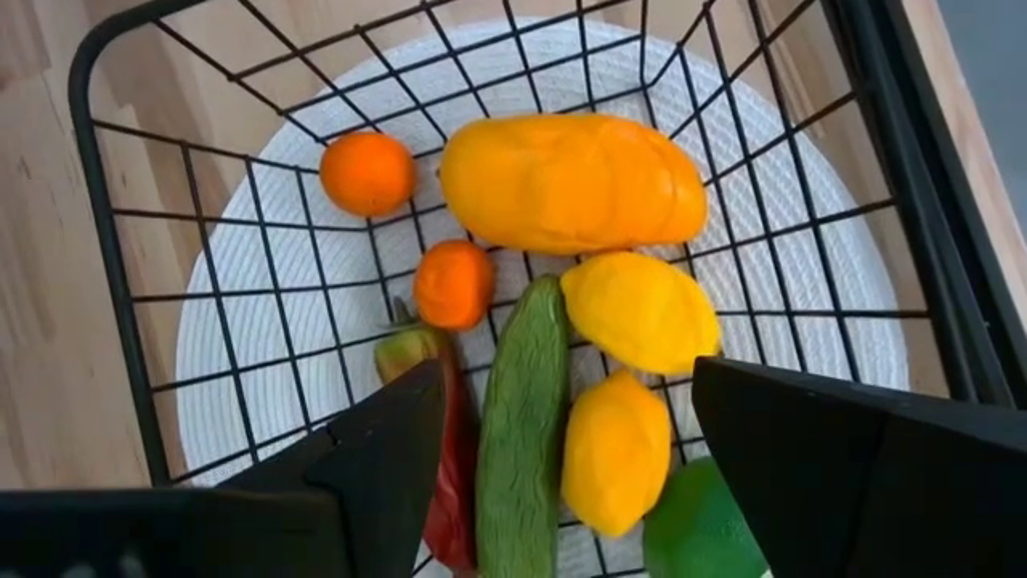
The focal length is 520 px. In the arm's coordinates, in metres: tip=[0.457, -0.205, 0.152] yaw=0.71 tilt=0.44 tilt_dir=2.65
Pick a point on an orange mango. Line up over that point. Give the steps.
Orange mango: pixel (573, 182)
Where the gripper would land: (594, 349)
Offset right in the picture ≈ -0.006 m
Offset up in the picture ≈ 0.066 m
Picture right, in the arm's axes = (cos(yaw), sin(yaw)) = (cos(0.71), sin(0.71)) = (0.758, 0.652)
Picture up, in the arm's axes = (-sin(yaw), cos(yaw)) = (-0.652, 0.758)
Move = offset right · picture right + offset up · picture up = -0.006 · (0.758, 0.652) + 0.066 · (-0.652, 0.758) = (-0.048, 0.046) m
Target = tip + move = (0.457, -0.205) + (-0.048, 0.046) = (0.409, -0.159) m
Length of the move = √((-0.048)² + 0.046²) = 0.066 m
Lined up to begin with (within 0.02 m)? 0.066 ≥ 0.02, so no
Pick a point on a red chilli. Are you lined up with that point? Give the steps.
Red chilli: pixel (450, 480)
Where the gripper would land: (594, 349)
Offset right in the picture ≈ -0.066 m
Offset up in the picture ≈ -0.062 m
Picture right, in the arm's axes = (cos(yaw), sin(yaw)) = (cos(0.71), sin(0.71)) = (0.758, 0.652)
Picture up, in the arm's axes = (-sin(yaw), cos(yaw)) = (-0.652, 0.758)
Move = offset right · picture right + offset up · picture up = -0.066 · (0.758, 0.652) + (-0.062) · (-0.652, 0.758) = (-0.010, -0.090) m
Target = tip + move = (0.457, -0.205) + (-0.010, -0.090) = (0.447, -0.295) m
Length of the move = √((-0.010)² + (-0.090)²) = 0.091 m
Lined up (within 0.02 m)? 0.091 ≥ 0.02, so no
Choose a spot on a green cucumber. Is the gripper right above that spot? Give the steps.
Green cucumber: pixel (525, 426)
Where the gripper would land: (594, 349)
Offset right in the picture ≈ -0.030 m
Offset up in the picture ≈ -0.035 m
Picture right, in the arm's axes = (cos(yaw), sin(yaw)) = (cos(0.71), sin(0.71)) = (0.758, 0.652)
Picture up, in the arm's axes = (-sin(yaw), cos(yaw)) = (-0.652, 0.758)
Move = offset right · picture right + offset up · picture up = -0.030 · (0.758, 0.652) + (-0.035) · (-0.652, 0.758) = (0.000, -0.046) m
Target = tip + move = (0.457, -0.205) + (0.000, -0.046) = (0.457, -0.251) m
Length of the move = √(0.000² + (-0.046)²) = 0.046 m
Lined up (within 0.02 m)? 0.046 ≥ 0.02, so no
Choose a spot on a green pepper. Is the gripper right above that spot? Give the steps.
Green pepper: pixel (692, 522)
Where the gripper would land: (594, 349)
Offset right in the picture ≈ 0.039 m
Offset up in the picture ≈ -0.071 m
Picture right, in the arm's axes = (cos(yaw), sin(yaw)) = (cos(0.71), sin(0.71)) = (0.758, 0.652)
Picture up, in the arm's axes = (-sin(yaw), cos(yaw)) = (-0.652, 0.758)
Move = offset right · picture right + offset up · picture up = 0.039 · (0.758, 0.652) + (-0.071) · (-0.652, 0.758) = (0.076, -0.028) m
Target = tip + move = (0.457, -0.205) + (0.076, -0.028) = (0.533, -0.233) m
Length of the move = √(0.076² + (-0.028)²) = 0.081 m
Lined up (within 0.02 m)? 0.081 ≥ 0.02, so no
